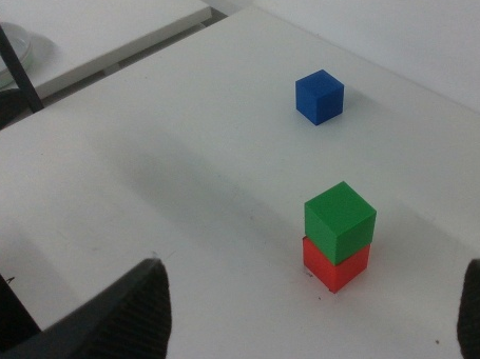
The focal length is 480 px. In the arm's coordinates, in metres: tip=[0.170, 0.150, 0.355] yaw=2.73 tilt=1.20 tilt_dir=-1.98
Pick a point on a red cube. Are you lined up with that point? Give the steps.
Red cube: at (334, 276)
Going straight down, the gripper lands: below the picture
Error right in the picture ≈ 0.038 m
Error up in the picture ≈ 0.224 m
Picture right, in the arm's axes = (cos(yaw), sin(yaw)) = (cos(2.73), sin(2.73)) = (-0.916, 0.400)
Picture up, in the arm's axes = (-sin(yaw), cos(yaw)) = (-0.400, -0.916)
Move = error right × picture right + error up × picture up = 0.038 × (-0.916, 0.400) + 0.224 × (-0.400, -0.916) = (-0.124, -0.190) m
Goal = tip + move = (0.170, 0.150) + (-0.124, -0.190) = (0.046, -0.040) m
Distance to move = √((-0.124)² + (-0.190)²) = 0.227 m
Lined up (within 0.02 m)? 0.227 ≥ 0.02, so no
